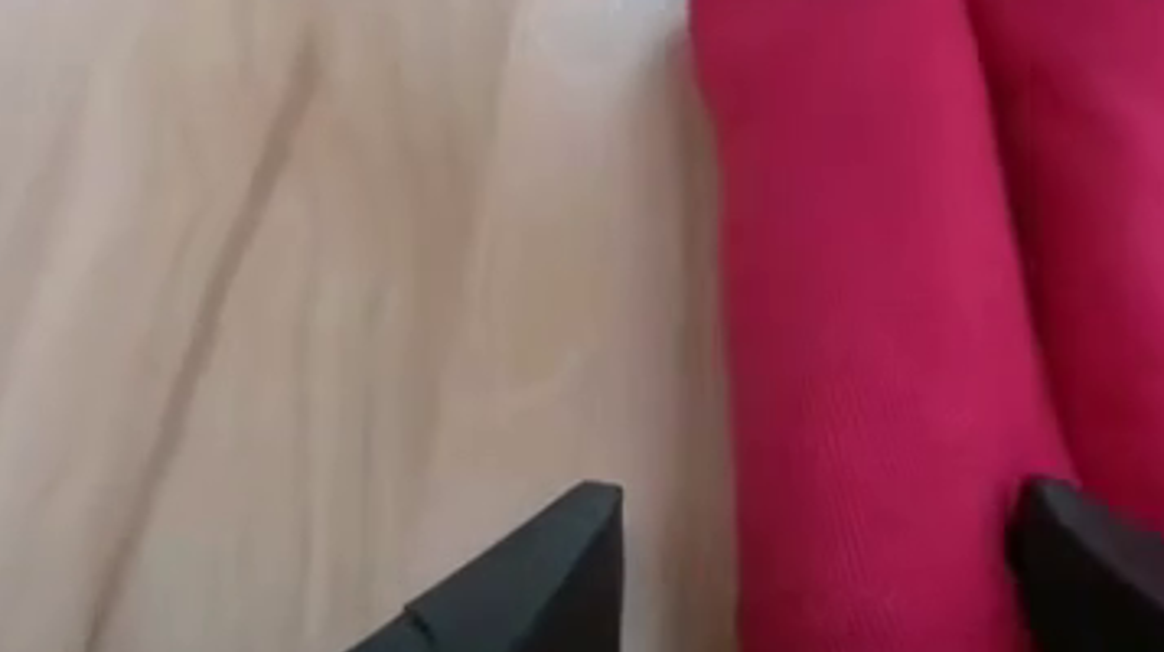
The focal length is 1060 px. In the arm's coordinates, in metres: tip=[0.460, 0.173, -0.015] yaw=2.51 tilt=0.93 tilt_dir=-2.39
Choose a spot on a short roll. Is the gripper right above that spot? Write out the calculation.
Short roll: at (852, 308)
Where the gripper would land: (824, 517)
Offset right in the image: about -0.002 m
Offset up in the image: about 0.016 m
Image right, in the arm's axes = (cos(yaw), sin(yaw)) = (cos(2.51), sin(2.51)) = (-0.807, 0.590)
Image up, in the arm's axes = (-sin(yaw), cos(yaw)) = (-0.590, -0.807)
Move = offset right * image right + offset up * image up = -0.002 * (-0.807, 0.590) + 0.016 * (-0.590, -0.807) = (-0.008, -0.014) m
Target = tip + move = (0.460, 0.173) + (-0.008, -0.014) = (0.452, 0.159) m
Length of the move = sqrt((-0.008)^2 + (-0.014)^2) = 0.016 m
Lined up (within 0.02 m)? 0.016 < 0.02, so yes
